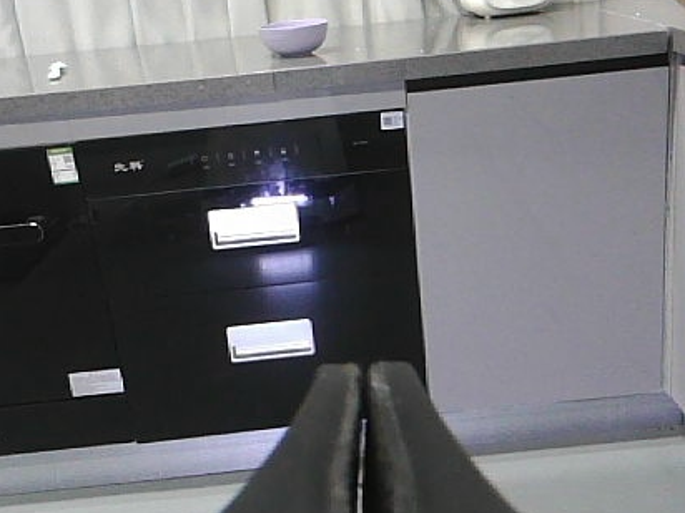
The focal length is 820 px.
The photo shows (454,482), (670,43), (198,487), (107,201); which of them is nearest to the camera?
(454,482)

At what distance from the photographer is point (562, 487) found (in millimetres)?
1575

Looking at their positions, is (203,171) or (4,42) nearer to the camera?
(203,171)

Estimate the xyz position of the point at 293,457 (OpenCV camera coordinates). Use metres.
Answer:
(-0.005, 0.022, 0.091)

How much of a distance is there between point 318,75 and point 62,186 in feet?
1.642

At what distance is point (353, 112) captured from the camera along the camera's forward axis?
4.734ft

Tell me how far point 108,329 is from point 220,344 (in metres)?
0.210

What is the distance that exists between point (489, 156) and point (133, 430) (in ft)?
2.901

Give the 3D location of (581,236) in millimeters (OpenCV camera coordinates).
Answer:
(440, -36, 1524)

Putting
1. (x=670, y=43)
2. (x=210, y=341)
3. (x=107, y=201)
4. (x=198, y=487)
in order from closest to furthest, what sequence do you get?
(x=670, y=43), (x=107, y=201), (x=210, y=341), (x=198, y=487)

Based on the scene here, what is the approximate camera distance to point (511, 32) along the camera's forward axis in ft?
5.083

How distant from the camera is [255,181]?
1492 mm

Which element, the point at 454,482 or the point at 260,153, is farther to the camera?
the point at 260,153

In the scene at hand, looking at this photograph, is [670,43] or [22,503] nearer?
[670,43]

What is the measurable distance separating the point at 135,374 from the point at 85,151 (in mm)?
449

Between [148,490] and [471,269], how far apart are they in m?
0.800

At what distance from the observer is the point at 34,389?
1645mm

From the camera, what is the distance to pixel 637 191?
1488mm

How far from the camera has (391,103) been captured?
1438mm

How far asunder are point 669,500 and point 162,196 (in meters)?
1.061

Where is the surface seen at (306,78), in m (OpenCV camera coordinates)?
(-0.061, -0.304, 1.406)

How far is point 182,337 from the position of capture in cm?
160.8

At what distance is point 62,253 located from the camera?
5.049 ft
